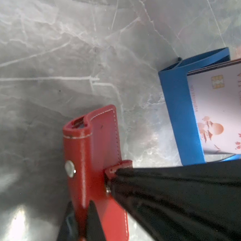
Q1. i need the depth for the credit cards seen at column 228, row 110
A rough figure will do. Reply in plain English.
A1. The distance from the camera to the credit cards seen at column 228, row 110 is 195 mm.

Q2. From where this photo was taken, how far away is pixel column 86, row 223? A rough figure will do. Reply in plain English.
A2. The distance from the camera to pixel column 86, row 223 is 84 mm.

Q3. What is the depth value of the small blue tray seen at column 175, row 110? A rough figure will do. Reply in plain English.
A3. In this image, the depth of the small blue tray seen at column 175, row 110 is roughly 201 mm.

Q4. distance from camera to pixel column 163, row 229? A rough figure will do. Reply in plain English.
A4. The estimated depth of pixel column 163, row 229 from the camera is 102 mm.

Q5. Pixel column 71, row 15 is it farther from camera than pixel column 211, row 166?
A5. Yep.

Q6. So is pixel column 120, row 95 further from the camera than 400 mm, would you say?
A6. Nope.

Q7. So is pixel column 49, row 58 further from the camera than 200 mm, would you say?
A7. Nope.

